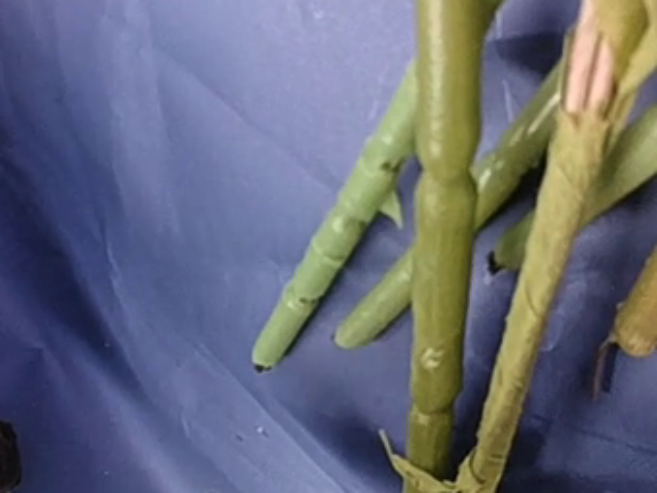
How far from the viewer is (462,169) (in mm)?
60

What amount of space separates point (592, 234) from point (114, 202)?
0.296 ft

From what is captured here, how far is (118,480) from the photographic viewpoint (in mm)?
139

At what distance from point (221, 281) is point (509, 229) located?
5.5cm

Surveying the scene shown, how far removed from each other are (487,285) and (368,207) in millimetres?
18

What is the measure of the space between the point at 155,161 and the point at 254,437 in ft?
0.180

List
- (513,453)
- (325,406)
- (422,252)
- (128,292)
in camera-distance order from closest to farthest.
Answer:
(422,252) → (513,453) → (325,406) → (128,292)

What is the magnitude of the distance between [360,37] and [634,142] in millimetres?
37

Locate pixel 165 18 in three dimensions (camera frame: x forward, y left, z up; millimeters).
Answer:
(97, 26, 36)

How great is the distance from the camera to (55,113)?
12.8 cm

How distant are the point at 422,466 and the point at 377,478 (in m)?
0.021

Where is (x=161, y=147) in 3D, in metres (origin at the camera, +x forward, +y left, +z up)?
(0.109, 0.029, 0.017)

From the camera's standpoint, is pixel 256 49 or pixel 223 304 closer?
pixel 256 49

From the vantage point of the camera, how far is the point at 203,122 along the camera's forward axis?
101 millimetres

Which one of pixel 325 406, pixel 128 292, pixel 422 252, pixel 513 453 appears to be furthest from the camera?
pixel 128 292

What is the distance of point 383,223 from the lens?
86mm

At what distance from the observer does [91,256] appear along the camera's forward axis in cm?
13.8

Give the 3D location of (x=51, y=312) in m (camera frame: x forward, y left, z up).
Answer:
(0.149, 0.066, -0.017)

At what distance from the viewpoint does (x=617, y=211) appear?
0.214 ft

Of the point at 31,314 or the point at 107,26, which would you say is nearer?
the point at 107,26

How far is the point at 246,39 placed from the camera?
3.52 inches

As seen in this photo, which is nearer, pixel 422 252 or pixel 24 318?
pixel 422 252

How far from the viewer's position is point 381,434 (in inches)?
3.93
